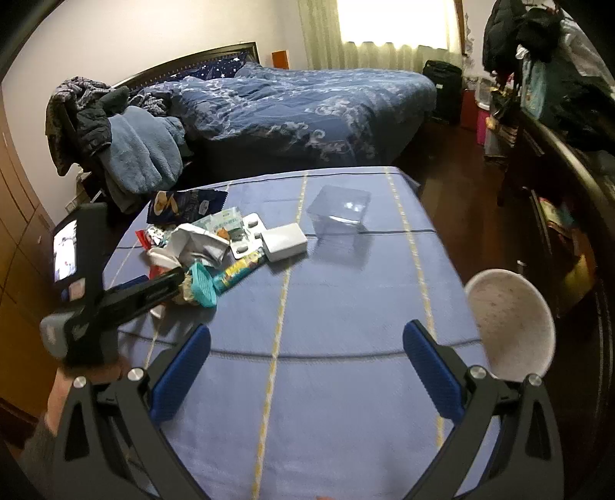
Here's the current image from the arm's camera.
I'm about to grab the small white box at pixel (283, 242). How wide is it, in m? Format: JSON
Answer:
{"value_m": 0.053}
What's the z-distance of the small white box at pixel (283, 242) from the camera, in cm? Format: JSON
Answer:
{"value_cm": 28.3}
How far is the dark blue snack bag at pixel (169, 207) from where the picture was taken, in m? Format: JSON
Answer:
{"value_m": 0.322}
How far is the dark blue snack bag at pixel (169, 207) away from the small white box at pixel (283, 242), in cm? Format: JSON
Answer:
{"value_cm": 20.2}
